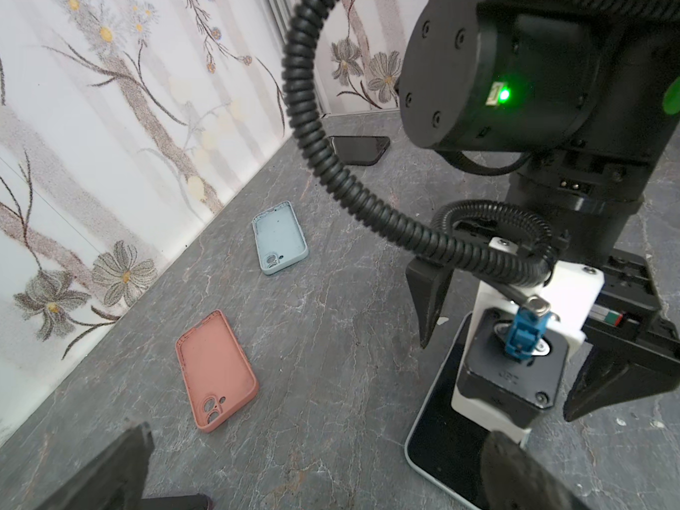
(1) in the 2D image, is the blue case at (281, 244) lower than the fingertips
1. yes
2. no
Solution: 2
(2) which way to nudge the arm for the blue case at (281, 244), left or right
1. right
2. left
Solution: 2
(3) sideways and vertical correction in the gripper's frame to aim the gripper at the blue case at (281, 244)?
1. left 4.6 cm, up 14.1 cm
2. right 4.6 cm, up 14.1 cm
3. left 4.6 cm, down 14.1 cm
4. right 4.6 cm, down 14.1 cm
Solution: 3
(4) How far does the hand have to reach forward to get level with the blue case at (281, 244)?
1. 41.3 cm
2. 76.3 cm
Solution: 1
